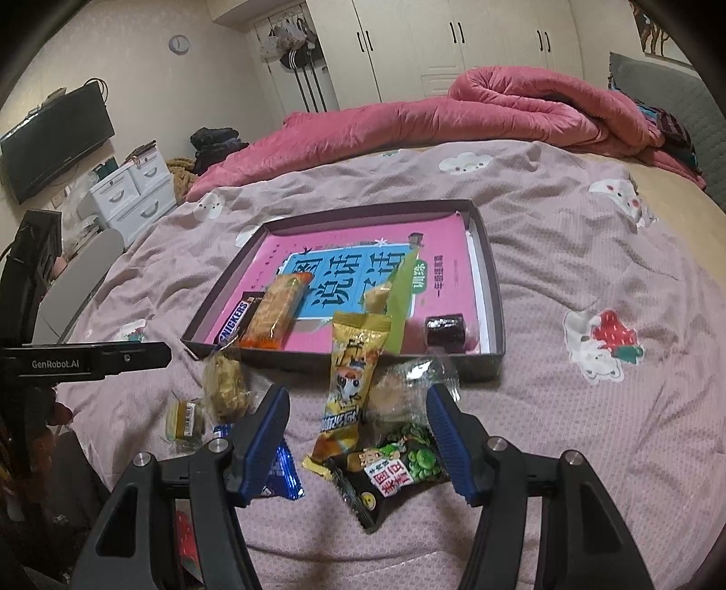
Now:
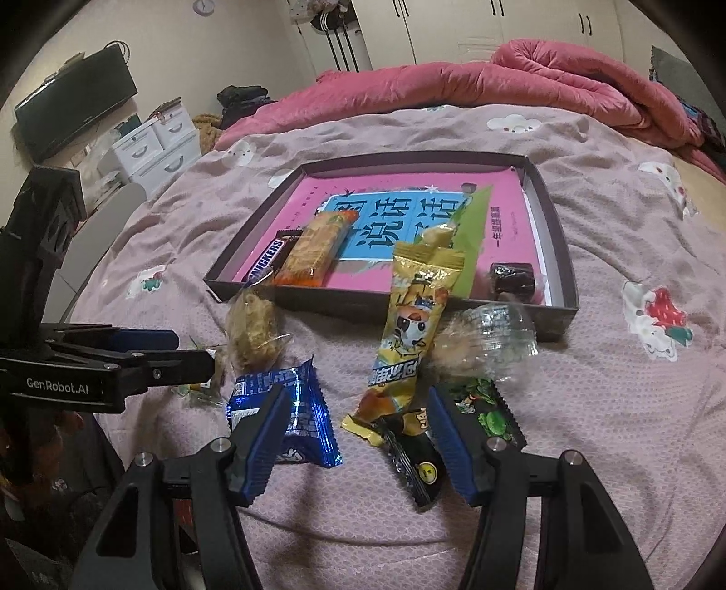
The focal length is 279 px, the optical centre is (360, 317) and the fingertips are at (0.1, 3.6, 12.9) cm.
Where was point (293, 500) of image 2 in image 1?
[266, 527]
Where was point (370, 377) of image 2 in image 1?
[322, 424]
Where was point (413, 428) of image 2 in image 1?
[355, 466]
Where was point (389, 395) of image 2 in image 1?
[336, 439]
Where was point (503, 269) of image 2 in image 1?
[436, 322]
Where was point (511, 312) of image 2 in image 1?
[434, 365]
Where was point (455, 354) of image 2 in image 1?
[386, 404]
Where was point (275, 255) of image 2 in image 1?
[241, 317]
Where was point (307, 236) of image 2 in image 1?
[267, 299]
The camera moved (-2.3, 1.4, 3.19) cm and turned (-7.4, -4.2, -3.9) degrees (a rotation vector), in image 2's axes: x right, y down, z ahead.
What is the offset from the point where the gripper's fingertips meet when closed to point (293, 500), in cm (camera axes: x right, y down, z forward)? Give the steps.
Match in image 1: (266, 527)
Lens distortion: too large to triangulate
Depth by eye ~ 13.2 cm
Right of the camera ~ -3.8 cm
Down from the camera ~ 10.5 cm
Offset = (right, down, depth) - fingertips = (-3.8, 10.5, 13.2) - (0.1, 3.6, 12.9) = (-3.9, 6.9, 0.3) cm
Would the fingertips close on that exact spot? no
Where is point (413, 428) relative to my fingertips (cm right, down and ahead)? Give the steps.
Match in image 1: (355, 466)
Lens distortion: too large to triangulate
Depth by eye ~ 12.6 cm
Right of the camera ~ 2.6 cm
Down from the camera ~ 5.4 cm
Offset = (right, down, depth) - fingertips = (2.6, 5.4, 12.6) - (0.1, 3.6, 12.9) = (2.5, 1.8, -0.3) cm
Would the fingertips close on that exact spot? maybe
